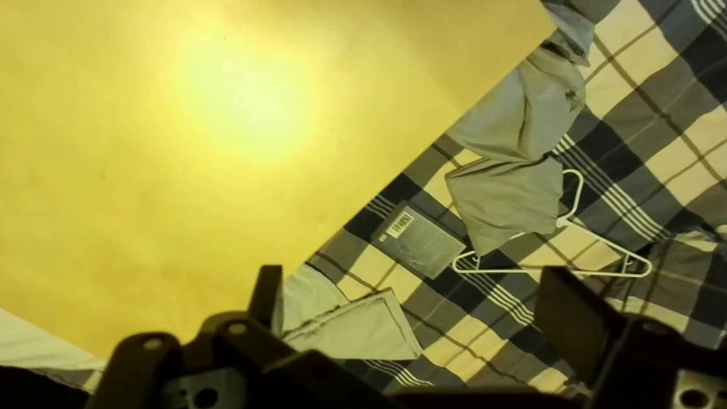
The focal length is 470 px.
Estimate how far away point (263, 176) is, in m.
0.431
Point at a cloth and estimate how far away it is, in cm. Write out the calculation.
Pixel: (505, 194)
Opposite edges: (460, 215), (561, 181)
Apparent size = √((561 − 460)² + (215 − 181)²) = 107 px
Physical size ≈ 19.8 cm
Distance from the camera = focal length × physical size ÷ apparent size = 470 × 19.8 ÷ 107 = 87.0 cm
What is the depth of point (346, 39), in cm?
37.5
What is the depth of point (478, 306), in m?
1.085
